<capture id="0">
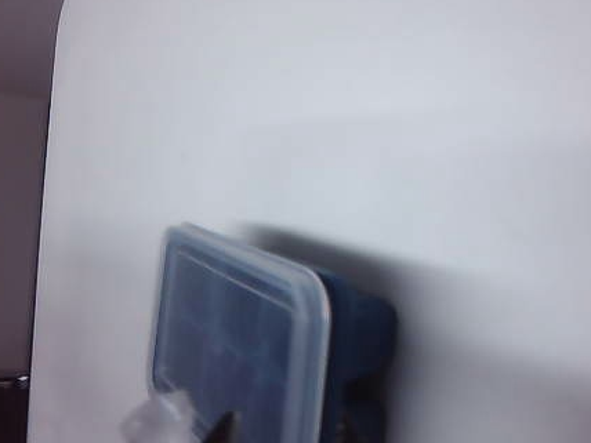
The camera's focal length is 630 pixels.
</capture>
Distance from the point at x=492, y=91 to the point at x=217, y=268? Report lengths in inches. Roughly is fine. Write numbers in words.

four inches

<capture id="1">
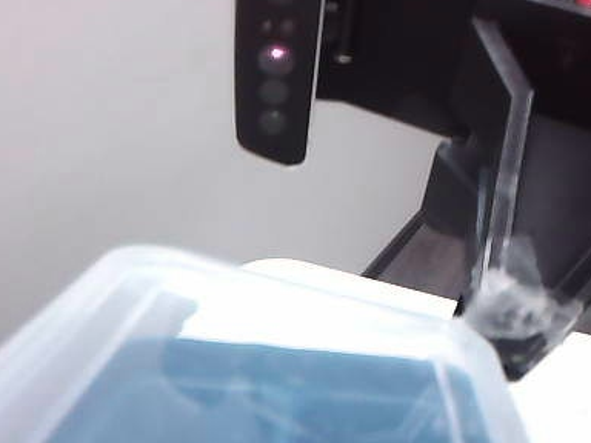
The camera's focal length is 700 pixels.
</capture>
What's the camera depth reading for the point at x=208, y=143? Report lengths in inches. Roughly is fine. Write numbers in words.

forty-two inches

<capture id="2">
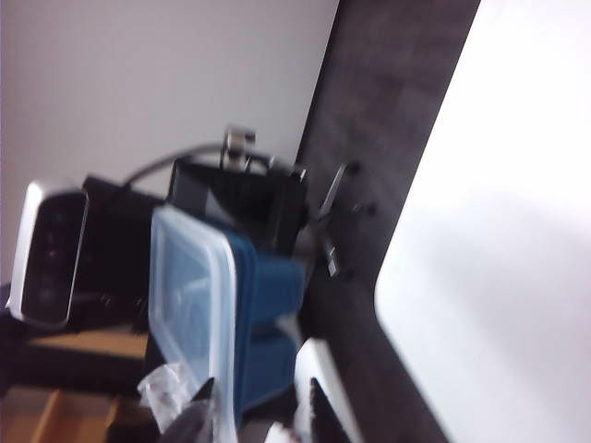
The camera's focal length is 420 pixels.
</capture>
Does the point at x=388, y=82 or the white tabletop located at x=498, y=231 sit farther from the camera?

the point at x=388, y=82

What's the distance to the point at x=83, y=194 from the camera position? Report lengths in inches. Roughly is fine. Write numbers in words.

eight inches

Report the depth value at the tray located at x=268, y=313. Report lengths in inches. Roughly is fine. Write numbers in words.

six inches

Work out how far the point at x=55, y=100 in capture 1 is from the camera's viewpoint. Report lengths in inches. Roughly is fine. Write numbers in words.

thirty-two inches

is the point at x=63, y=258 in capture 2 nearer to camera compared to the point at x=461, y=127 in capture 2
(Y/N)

Y

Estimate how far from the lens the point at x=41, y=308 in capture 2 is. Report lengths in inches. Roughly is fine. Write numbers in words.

eight inches

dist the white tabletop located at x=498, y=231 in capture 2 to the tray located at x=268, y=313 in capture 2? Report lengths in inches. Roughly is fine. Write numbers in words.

eleven inches

